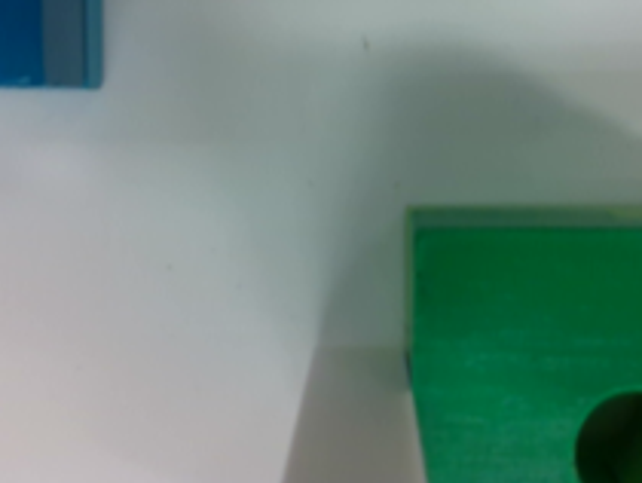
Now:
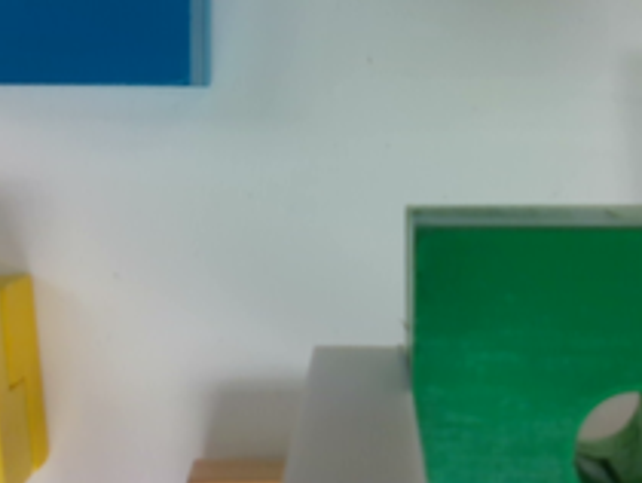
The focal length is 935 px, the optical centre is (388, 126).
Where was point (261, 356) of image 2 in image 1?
out of view
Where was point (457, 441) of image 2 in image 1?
moved
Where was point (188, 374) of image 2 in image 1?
out of view
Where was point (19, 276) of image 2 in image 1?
out of view
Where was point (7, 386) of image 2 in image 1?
out of view
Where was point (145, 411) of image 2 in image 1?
out of view
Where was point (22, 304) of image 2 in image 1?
out of view
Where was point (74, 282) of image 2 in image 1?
out of view
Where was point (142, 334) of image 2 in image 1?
out of view
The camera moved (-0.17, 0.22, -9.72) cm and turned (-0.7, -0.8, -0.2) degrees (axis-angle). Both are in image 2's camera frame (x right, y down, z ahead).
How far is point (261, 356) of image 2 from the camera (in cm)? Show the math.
In image 1: out of view, so can't triangulate
Estimated depth ≈ 25.2 cm
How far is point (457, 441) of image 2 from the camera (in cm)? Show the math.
In image 1: it moved, so can't triangulate
Estimated depth ≈ 11.3 cm
